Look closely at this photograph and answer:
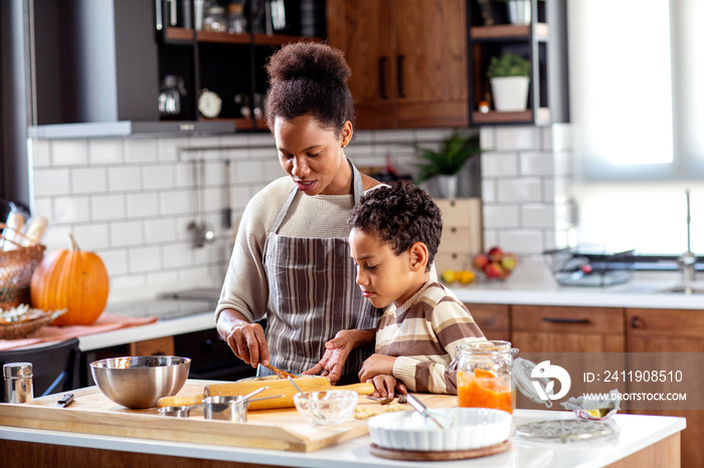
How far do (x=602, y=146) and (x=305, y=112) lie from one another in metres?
3.11

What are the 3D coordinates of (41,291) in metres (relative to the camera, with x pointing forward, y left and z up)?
(3.80, 1.17, -0.22)

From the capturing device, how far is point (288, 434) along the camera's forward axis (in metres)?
1.85

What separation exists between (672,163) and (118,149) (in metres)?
2.69

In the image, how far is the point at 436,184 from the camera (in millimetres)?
5316

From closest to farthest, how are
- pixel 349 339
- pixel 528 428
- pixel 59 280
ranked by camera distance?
pixel 528 428
pixel 349 339
pixel 59 280

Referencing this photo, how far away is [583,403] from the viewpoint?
2055 mm

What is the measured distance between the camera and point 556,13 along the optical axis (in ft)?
16.7

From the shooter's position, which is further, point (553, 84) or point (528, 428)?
point (553, 84)

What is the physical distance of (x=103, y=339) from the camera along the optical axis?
12.1ft

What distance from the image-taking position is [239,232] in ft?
9.00

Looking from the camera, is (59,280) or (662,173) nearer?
(59,280)

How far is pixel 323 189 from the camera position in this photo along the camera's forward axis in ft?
8.25

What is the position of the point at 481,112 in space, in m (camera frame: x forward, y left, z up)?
(4.96, -0.64, 0.60)

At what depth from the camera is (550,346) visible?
450cm

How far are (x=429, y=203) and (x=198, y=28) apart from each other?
105 inches

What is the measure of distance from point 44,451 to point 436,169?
3327 millimetres

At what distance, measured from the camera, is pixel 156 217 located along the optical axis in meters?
4.82

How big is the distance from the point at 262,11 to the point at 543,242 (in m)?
1.82

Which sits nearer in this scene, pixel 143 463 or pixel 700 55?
pixel 143 463

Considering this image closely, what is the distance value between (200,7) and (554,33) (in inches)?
69.2

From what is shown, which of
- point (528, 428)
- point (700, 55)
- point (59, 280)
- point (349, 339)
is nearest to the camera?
point (528, 428)

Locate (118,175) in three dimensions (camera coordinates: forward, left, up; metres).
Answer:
(4.61, 1.07, 0.27)
